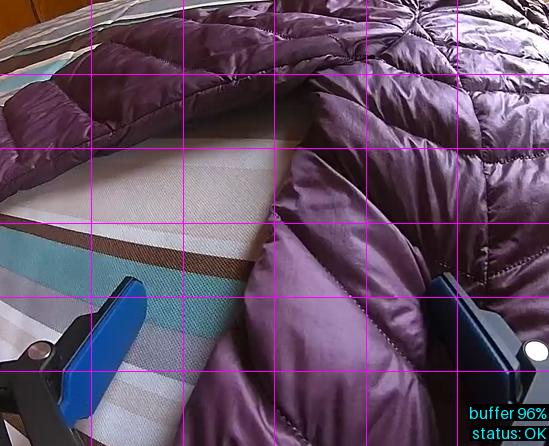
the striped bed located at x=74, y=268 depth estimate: 133mm.
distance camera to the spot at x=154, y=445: 89mm.
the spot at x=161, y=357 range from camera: 108mm.
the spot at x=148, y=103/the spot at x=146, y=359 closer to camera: The spot at x=146, y=359.
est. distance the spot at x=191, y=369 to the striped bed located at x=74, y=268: 73mm.
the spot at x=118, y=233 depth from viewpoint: 141mm.
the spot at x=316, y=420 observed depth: 81mm.
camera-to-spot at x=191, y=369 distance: 105mm.
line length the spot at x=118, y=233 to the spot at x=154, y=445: 91mm.
